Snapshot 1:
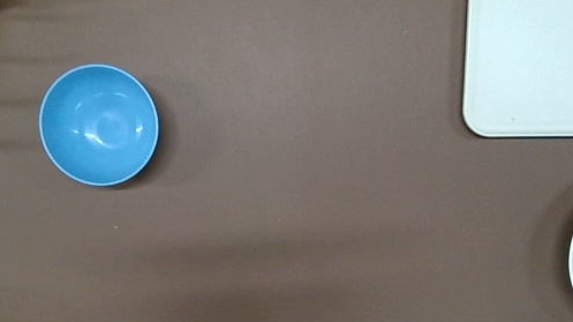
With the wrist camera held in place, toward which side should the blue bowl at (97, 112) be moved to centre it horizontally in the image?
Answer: right
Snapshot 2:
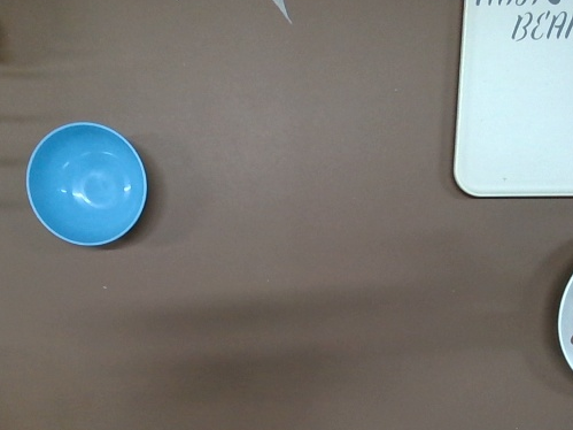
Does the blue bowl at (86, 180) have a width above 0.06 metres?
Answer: Yes.
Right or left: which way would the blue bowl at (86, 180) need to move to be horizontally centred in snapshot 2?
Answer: right
